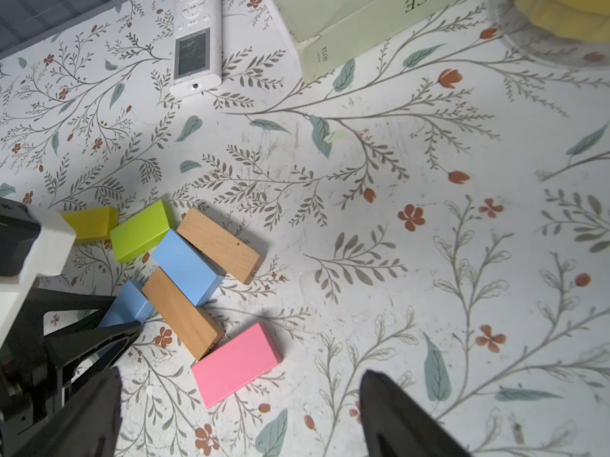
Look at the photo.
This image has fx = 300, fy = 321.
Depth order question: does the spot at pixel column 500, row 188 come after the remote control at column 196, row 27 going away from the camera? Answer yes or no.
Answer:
No
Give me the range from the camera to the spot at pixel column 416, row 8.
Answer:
25.4 centimeters
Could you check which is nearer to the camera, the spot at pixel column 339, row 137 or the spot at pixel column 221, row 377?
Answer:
The spot at pixel column 221, row 377
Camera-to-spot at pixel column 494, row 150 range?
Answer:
23.5 centimeters
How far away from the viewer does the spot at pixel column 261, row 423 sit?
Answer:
21.4 centimeters
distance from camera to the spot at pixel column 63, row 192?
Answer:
29.0 centimeters
